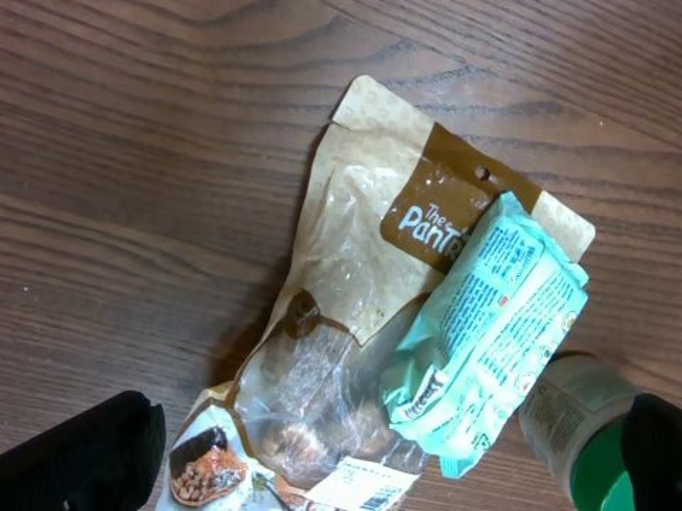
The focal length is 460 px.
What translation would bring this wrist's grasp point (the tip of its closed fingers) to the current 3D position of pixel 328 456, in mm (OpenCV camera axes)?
(-12, 66, 134)

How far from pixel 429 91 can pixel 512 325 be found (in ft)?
0.389

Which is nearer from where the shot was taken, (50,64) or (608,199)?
(50,64)

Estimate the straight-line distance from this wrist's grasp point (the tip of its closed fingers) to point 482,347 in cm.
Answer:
13.1

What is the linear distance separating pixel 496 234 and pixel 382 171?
6.1cm

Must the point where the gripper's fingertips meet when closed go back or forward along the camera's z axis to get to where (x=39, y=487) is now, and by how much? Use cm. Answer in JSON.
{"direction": "back", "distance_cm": 2.7}

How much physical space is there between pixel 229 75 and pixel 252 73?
1.0cm

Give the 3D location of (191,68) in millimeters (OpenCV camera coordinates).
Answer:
(-66, -83, 208)

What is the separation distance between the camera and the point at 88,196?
22.0 centimetres

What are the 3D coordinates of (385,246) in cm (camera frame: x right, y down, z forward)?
(2.1, -0.4, 21.5)

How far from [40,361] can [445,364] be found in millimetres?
200

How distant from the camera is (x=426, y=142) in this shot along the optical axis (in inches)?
8.60

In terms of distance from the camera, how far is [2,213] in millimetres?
220

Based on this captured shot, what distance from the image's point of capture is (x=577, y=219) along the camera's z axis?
0.789ft

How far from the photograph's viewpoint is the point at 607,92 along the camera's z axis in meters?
0.224

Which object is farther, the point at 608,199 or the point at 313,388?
the point at 608,199

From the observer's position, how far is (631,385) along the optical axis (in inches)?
9.14

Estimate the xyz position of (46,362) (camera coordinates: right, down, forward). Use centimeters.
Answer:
(-14.7, 5.4, 24.1)

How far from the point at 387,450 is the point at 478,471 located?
0.090 metres

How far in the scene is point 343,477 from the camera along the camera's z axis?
233 millimetres

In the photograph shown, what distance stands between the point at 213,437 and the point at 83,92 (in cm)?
16.8

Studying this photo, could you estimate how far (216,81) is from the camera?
21.0 cm

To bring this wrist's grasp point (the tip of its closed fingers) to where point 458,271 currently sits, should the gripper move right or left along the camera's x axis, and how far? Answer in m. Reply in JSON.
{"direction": "right", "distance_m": 0.049}

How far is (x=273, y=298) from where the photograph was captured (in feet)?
0.790
